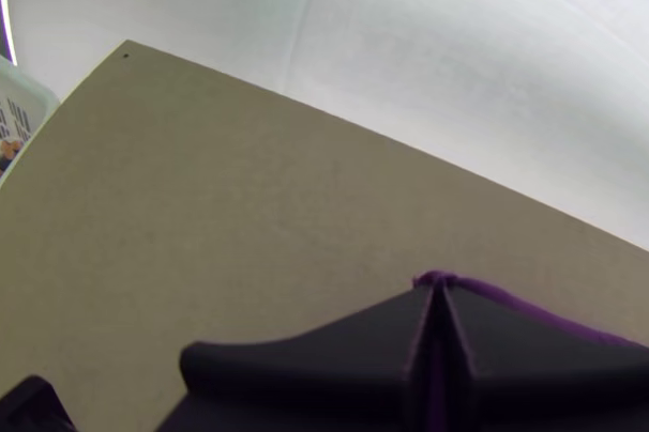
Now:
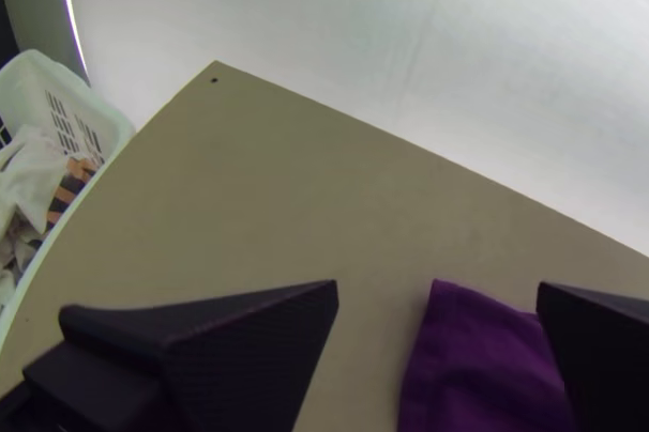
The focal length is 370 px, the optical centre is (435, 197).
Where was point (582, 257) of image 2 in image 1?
[445, 188]
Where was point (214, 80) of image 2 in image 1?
[126, 56]
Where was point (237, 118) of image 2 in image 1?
[143, 85]
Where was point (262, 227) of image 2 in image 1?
[160, 168]
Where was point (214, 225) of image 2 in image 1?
[122, 170]
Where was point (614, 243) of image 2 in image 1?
[479, 178]
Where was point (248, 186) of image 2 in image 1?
[150, 137]
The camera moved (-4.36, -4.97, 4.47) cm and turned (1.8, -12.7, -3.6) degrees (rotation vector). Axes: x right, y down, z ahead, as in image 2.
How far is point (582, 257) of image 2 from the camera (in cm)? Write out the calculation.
Match in image 1: (445, 188)
Lens distortion: too large to triangulate
Depth ≈ 32.3 cm
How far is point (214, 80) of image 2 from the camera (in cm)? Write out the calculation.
Match in image 1: (126, 56)
Lens distortion: too large to triangulate
Depth ≈ 30.9 cm
